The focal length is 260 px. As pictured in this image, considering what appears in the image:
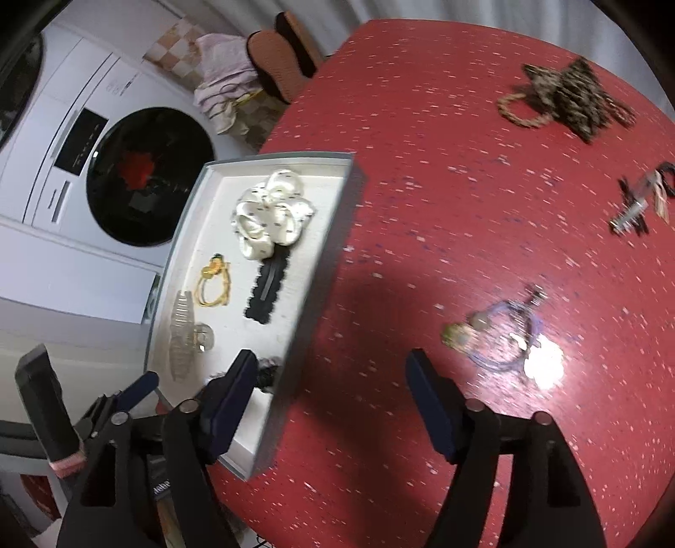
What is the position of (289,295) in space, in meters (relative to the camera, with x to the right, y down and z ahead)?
(-0.036, 0.006, 0.220)

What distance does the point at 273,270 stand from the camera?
0.225 m

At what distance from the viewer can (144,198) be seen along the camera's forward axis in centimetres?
66.0

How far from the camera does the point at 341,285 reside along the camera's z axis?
20.6 cm

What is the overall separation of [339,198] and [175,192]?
2.749 ft

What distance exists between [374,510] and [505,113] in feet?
1.203

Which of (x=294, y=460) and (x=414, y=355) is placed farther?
(x=294, y=460)

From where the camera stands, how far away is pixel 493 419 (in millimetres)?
64

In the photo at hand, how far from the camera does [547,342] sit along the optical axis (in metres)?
0.128

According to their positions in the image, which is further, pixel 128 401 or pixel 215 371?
pixel 215 371

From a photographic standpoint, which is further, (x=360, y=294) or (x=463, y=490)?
(x=360, y=294)

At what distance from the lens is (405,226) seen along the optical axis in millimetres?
191

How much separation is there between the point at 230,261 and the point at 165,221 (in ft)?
2.408

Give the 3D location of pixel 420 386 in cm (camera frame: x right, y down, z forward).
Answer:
(3.5, 3.8, 9.2)

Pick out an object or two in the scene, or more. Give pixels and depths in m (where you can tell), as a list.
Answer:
- bow (570, 99)
- bracelet (502, 333)
- tabletop (422, 127): 0.198 m

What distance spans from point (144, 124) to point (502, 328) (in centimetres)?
96.1

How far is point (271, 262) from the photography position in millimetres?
226

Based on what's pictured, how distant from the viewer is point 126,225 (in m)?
0.648
